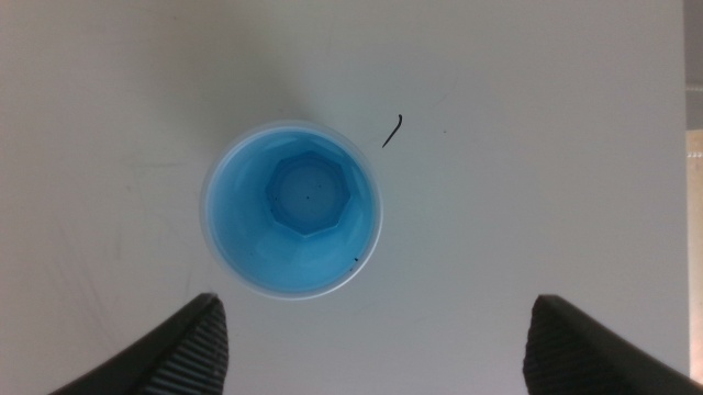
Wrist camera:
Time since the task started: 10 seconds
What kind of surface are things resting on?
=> A plain, pale grey or white flat surface
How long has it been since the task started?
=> It has been 10 seconds since the task started.
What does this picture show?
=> A blue cup seen from above on a pale surface, with two dark gripper fingers at the bottom edge of the view.
Work out how far the gripper fingertips are from the cup at (292, 209).
=> About 16.1 centimeters.
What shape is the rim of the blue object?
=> Round, like a circle
